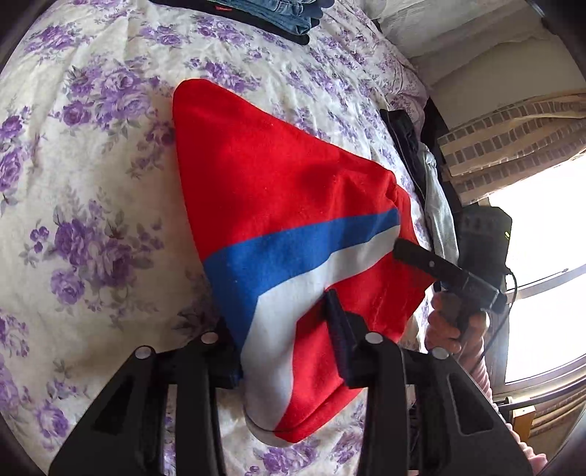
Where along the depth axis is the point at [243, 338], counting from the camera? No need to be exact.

Around 3 in.

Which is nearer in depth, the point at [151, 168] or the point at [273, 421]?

That's the point at [273, 421].

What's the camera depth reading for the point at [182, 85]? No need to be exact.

The depth is 4 in.

